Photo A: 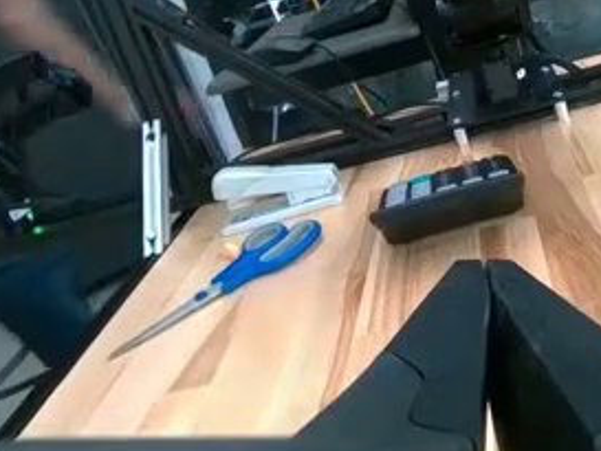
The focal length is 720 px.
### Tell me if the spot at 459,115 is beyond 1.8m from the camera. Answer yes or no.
no

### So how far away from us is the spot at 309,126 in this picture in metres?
0.861

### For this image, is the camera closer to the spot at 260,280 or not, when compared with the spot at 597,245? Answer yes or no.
no

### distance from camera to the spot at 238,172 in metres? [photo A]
0.701

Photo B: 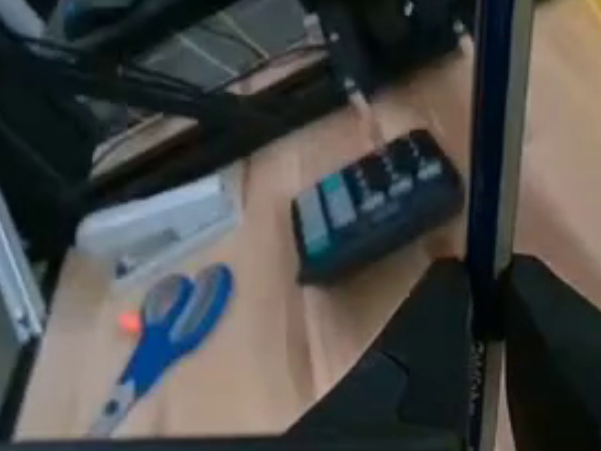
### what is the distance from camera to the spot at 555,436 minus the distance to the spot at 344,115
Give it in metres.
-0.555

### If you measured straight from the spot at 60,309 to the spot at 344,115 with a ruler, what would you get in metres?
0.282

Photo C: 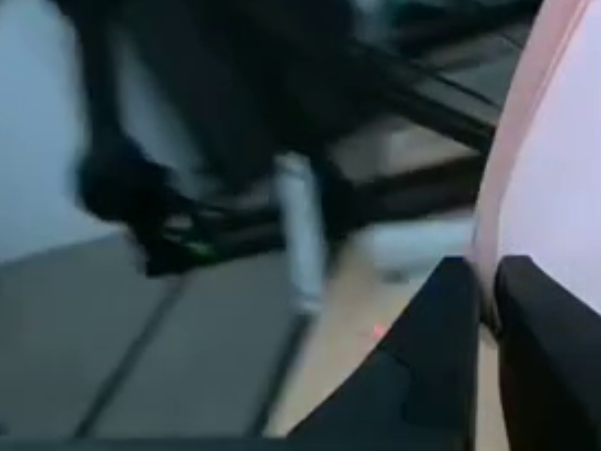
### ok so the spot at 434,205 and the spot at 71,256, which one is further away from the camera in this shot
spot at 71,256

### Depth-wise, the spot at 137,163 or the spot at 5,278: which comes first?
spot at 137,163

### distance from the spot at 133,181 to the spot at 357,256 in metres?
0.257

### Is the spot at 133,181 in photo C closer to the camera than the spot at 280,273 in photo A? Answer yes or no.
no

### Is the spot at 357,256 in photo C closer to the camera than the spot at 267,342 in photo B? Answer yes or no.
no

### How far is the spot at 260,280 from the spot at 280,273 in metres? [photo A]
0.016

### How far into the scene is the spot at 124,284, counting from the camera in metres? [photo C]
2.924

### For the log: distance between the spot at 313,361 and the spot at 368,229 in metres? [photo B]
0.086

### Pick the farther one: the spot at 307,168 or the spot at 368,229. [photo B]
spot at 307,168

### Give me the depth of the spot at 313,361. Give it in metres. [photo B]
0.438

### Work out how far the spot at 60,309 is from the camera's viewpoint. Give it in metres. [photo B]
0.630

